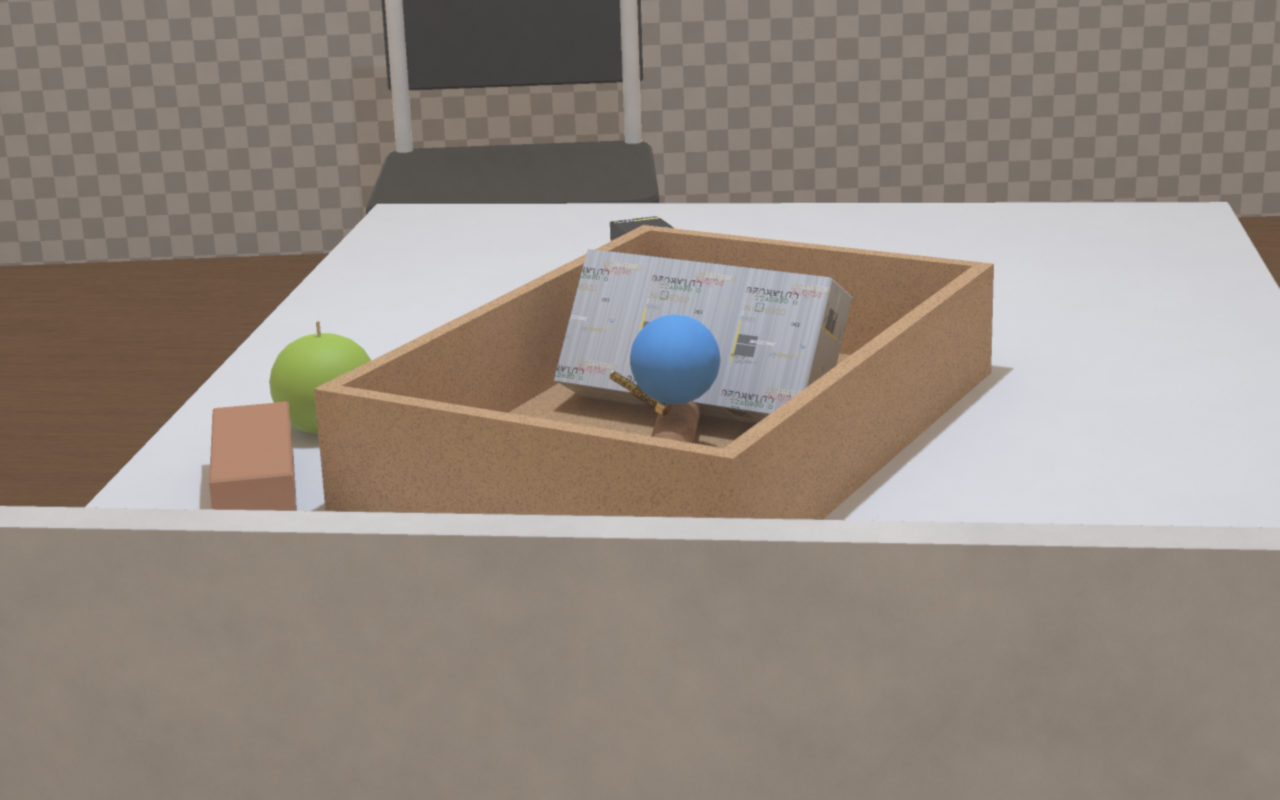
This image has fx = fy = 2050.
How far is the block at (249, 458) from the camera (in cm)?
113.6
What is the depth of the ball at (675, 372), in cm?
118.4
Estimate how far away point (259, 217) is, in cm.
452.0
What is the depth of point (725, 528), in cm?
75.2
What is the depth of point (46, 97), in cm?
441.8
